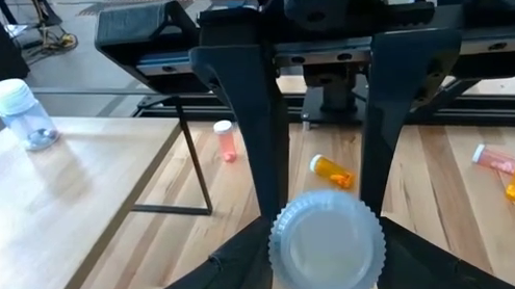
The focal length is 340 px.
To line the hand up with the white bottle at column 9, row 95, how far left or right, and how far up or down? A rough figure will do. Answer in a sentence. Move 0.28 metres left and 0.02 metres up.
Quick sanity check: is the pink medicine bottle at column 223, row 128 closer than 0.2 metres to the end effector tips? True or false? False.
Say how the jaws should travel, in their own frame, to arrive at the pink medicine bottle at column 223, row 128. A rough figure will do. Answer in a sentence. Move the gripper 0.12 metres left, 0.05 metres down and 0.40 metres forward.
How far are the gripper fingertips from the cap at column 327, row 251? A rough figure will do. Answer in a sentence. That's about 0.02 metres.
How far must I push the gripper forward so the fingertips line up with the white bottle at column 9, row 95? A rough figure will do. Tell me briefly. Roughly 0.22 metres ahead of the tips.
